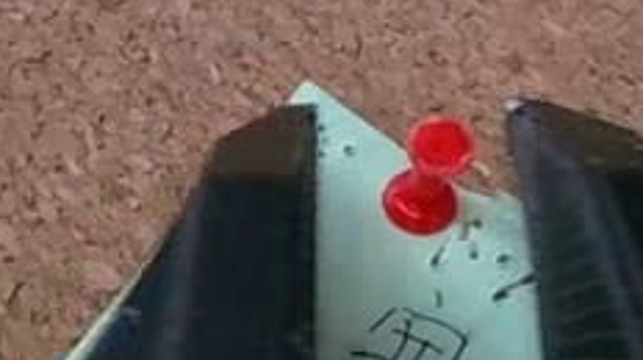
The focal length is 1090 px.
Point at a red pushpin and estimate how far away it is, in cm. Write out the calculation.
Position in the image: (419, 200)
Opposite edges: (407, 231), (457, 124)
Size in the image = √((457 - 407)² + (231 - 124)²) = 118 px
True size ≈ 1.2 cm
Depth = focal length · true size / size in the image = 1090 · 1.2 / 118 = 11.1 cm
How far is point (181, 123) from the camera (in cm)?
11.6
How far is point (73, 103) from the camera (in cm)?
11.6
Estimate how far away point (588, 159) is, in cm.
8.4
